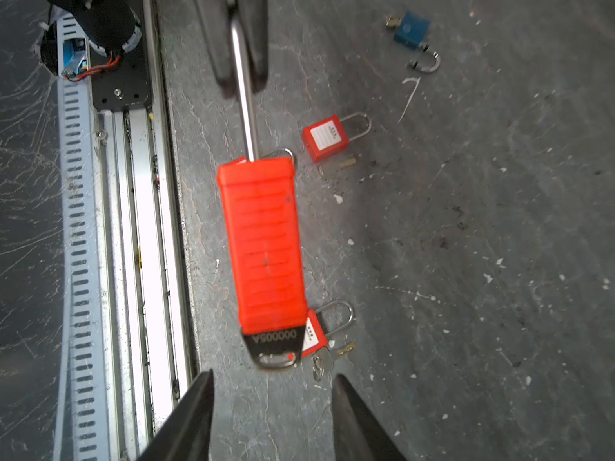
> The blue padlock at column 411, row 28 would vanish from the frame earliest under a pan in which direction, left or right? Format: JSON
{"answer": "left"}
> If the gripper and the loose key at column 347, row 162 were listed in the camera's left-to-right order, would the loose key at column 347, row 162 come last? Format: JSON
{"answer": "yes"}
